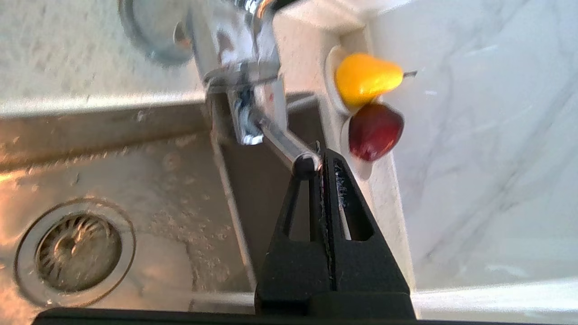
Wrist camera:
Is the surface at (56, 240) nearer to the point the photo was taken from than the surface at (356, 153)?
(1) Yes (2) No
(1) Yes
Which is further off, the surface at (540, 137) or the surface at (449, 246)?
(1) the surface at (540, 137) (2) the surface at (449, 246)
(2) the surface at (449, 246)
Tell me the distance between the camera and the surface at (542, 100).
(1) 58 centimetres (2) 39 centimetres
(2) 39 centimetres
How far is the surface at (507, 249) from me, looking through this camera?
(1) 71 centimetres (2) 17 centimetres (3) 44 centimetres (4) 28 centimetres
(3) 44 centimetres
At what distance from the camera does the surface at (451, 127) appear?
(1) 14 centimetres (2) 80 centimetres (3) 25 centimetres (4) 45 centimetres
(4) 45 centimetres
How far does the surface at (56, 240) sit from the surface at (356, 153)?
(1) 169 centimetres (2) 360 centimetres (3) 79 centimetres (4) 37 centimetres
(4) 37 centimetres
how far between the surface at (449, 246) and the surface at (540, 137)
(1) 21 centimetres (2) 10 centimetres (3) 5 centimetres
(1) 21 centimetres
